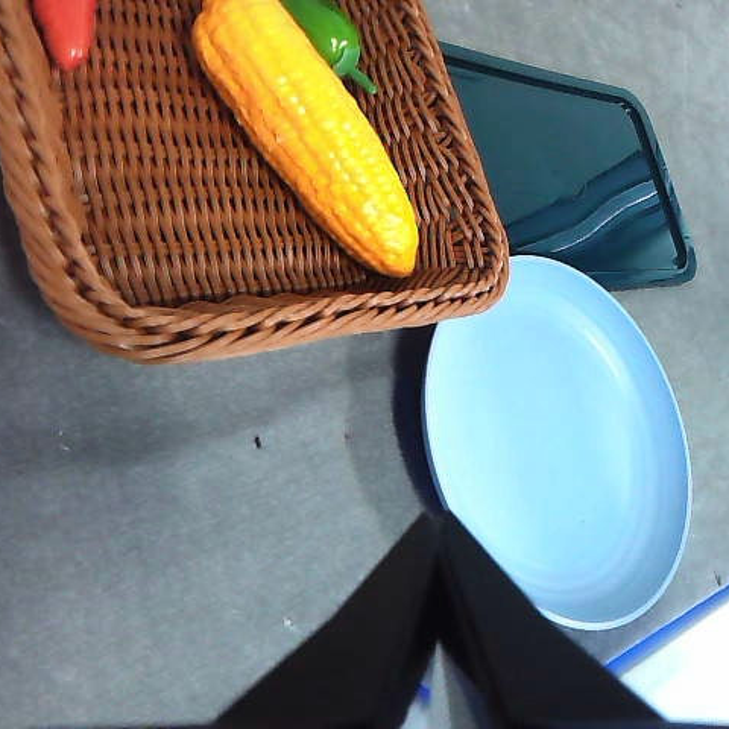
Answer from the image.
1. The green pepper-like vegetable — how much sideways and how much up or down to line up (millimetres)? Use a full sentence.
Getting the TCP in line with the green pepper-like vegetable takes 52 millimeters to the left and 106 millimeters up.
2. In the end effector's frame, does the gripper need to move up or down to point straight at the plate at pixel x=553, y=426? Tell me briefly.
Move the gripper down.
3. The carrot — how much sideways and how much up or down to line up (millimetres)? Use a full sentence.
Getting the TCP in line with the carrot takes 141 millimeters to the left and 99 millimeters up.
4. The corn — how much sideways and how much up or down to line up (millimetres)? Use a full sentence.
Getting the TCP in line with the corn takes 64 millimeters to the left and 74 millimeters up.
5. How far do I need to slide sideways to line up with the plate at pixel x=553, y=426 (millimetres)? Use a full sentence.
Relative to the jaws, the side-to-side position of the plate is 66 millimeters to the right.
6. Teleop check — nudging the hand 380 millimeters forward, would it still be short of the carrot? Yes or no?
No.
